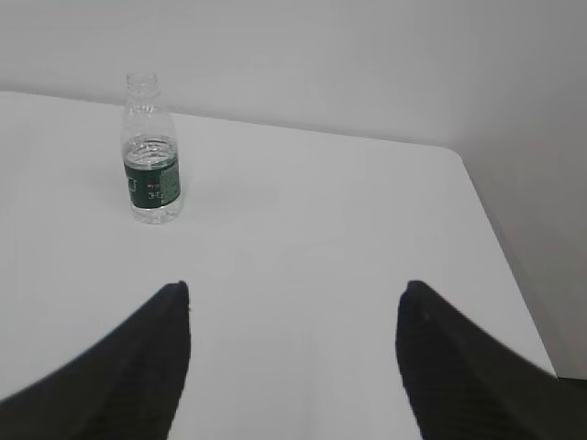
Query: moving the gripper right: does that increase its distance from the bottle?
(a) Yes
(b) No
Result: (a)
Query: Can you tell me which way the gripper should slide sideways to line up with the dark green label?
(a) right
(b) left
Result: (b)
